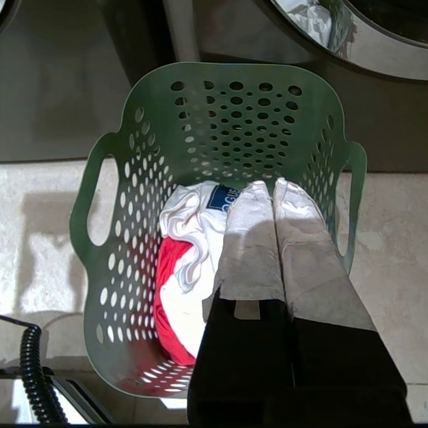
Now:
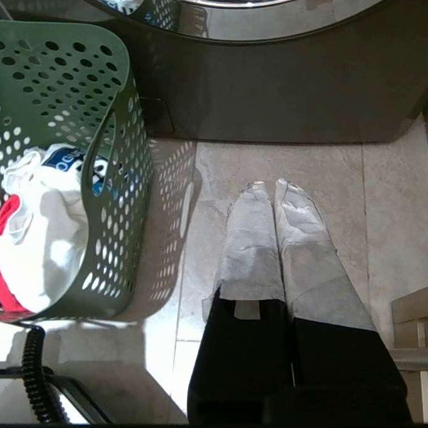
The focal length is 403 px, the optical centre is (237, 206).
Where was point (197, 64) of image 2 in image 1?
[381, 102]
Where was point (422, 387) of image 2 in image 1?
out of view
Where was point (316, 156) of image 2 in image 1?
out of view
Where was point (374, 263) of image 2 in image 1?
out of view
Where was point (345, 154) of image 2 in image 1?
out of view
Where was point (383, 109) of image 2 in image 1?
out of view
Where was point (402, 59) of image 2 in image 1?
out of view
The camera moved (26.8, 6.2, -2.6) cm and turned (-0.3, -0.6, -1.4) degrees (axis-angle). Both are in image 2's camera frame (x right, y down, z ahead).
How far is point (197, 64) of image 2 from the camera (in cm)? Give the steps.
Same point in image 1: (381, 102)
Lens distortion: small
With the camera's turn undone = (381, 102) rotated by (0.3, 0.6, 1.4) degrees = (389, 103)
Parallax in x = 389 − 197 = 192 px
Pixels from centre = 389 − 237 = 152 px
Depth = (focal length × move right − pixels from centre × move ahead) ÷ parallax = (403 × 26.8 − 152 × (-2.6)) ÷ 192 = (10800.4 − (-395.2)) ÷ 192 = 11195.6 ÷ 192 = 58.3 cm
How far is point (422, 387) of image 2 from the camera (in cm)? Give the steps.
Same point in image 1: out of view, so can't triangulate
Estimated depth ≈ 55.9 cm
